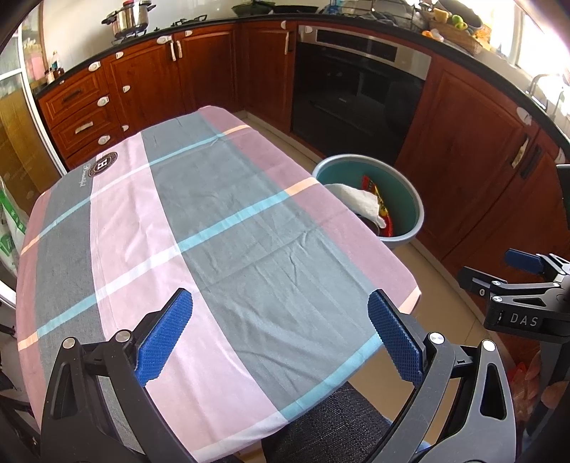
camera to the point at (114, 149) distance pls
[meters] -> 0.384
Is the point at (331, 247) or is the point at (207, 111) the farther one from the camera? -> point at (207, 111)
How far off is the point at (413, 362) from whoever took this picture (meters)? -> 0.058
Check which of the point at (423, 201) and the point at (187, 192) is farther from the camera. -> point at (423, 201)
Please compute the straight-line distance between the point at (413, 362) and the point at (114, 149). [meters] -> 0.598
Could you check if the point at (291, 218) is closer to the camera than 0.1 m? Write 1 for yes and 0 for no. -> 0
